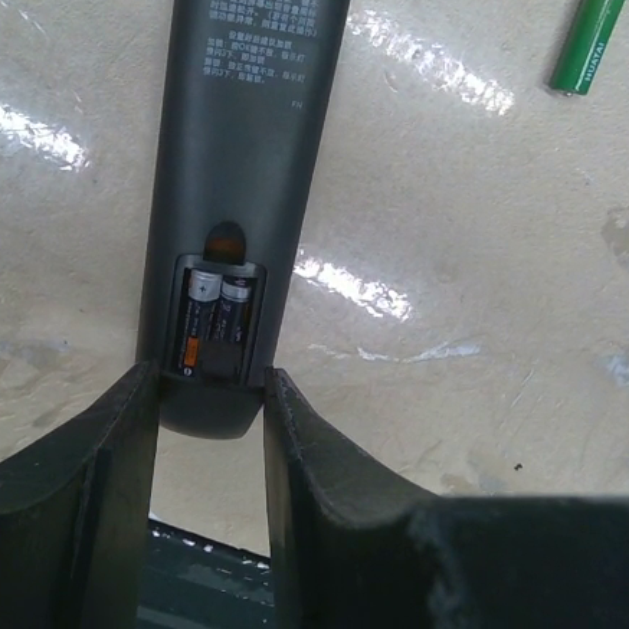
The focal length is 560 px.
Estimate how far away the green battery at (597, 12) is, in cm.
14.7
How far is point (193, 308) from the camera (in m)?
0.170
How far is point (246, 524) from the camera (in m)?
0.233
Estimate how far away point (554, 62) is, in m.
0.168
